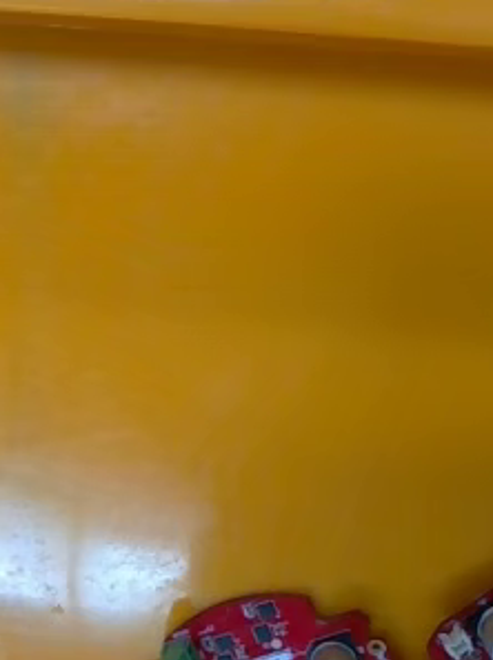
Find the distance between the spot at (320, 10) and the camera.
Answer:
Maybe 16.9 centimetres.
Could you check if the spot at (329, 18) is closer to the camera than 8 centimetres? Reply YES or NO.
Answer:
NO.
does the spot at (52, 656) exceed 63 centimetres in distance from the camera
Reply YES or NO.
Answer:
NO.
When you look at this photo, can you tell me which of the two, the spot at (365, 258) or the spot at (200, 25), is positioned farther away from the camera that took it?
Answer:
The farther one is the spot at (365, 258).
